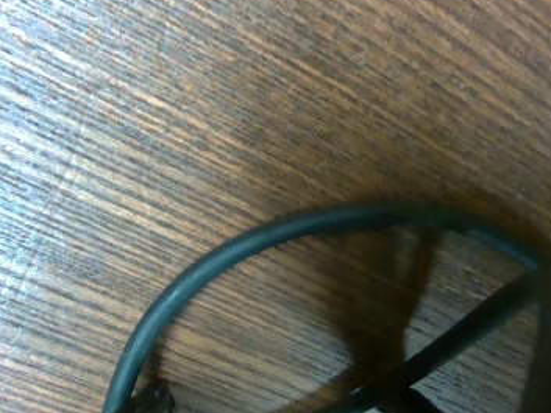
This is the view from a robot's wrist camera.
Range to the surface at (x=2, y=275)? Roughly is fine.
Approx. 9 cm.
The surface at (x=155, y=94) — depth? Roughly is fine.
Approx. 8 cm.
Let me know the depth of the surface at (x=64, y=381). Roughly is fine.
Approx. 9 cm.
Now find how far the surface at (x=434, y=225) is from the surface at (x=64, y=381). Roughly is fine.
Approx. 7 cm.
